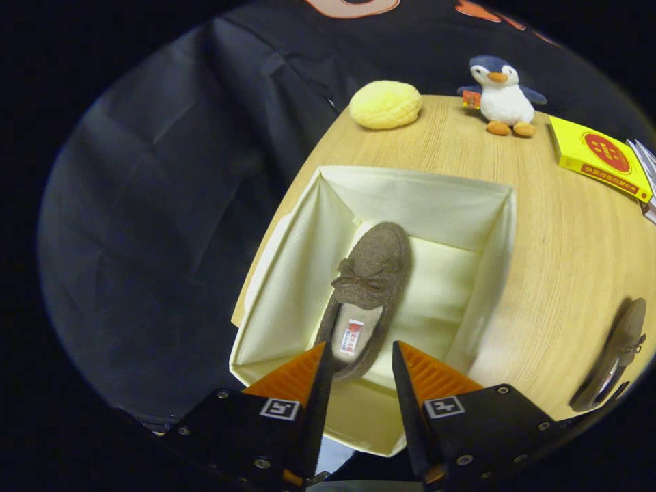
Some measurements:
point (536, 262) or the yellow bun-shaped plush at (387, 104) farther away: yellow bun-shaped plush at (387, 104)
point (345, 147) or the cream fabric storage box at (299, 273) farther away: point (345, 147)
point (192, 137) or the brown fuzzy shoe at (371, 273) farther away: point (192, 137)
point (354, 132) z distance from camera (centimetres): 50.6
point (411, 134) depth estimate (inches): 16.4
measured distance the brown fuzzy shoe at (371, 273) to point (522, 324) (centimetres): 23.6
